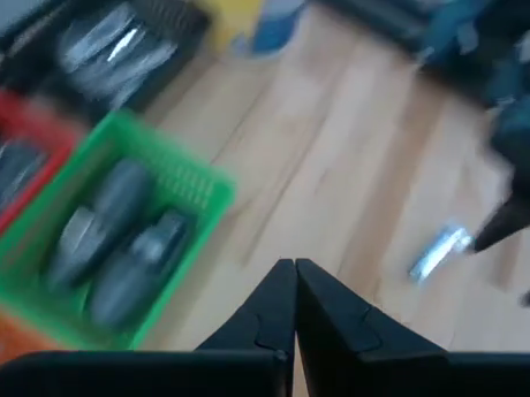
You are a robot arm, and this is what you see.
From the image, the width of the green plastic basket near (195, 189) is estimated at 0.113 metres.
